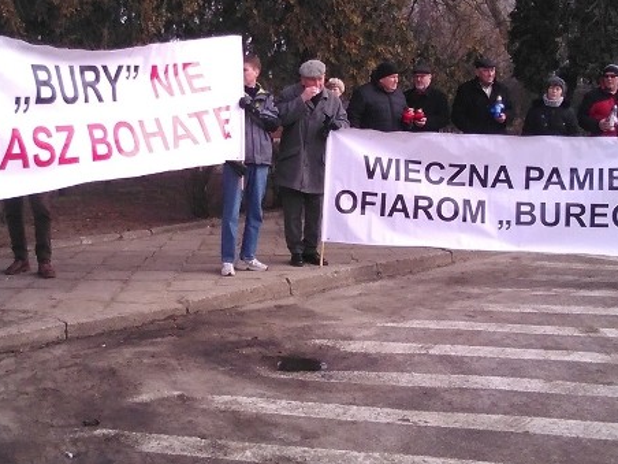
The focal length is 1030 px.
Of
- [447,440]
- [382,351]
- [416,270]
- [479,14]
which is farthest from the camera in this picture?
[479,14]

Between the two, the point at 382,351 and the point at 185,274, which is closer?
the point at 382,351

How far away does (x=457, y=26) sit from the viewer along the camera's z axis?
1934 cm

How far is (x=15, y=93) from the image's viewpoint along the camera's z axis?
7.48 metres

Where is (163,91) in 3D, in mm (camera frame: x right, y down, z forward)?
(-1231, -1191, 8598)

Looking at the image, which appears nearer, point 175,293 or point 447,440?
point 447,440

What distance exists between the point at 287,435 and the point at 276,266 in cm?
436

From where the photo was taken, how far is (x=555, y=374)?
6.59 meters

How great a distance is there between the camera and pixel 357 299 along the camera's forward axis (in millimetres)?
8946

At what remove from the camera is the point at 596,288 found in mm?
9456

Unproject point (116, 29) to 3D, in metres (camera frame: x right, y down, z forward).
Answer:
(-2.14, -2.26, 11.30)

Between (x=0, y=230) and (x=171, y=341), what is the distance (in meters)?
5.29

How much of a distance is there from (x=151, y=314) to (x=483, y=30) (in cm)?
1840

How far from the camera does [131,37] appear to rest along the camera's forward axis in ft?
37.1

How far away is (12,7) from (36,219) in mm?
2398

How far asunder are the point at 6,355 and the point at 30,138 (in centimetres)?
166

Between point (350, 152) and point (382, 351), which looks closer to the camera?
point (382, 351)

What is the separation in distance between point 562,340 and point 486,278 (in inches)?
103

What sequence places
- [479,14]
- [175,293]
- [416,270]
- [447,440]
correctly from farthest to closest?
[479,14], [416,270], [175,293], [447,440]

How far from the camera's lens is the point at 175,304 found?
8.12 meters

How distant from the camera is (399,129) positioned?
33.4 feet

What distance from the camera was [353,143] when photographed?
30.5ft

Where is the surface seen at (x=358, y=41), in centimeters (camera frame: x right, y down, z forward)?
(62, -236, 1273)
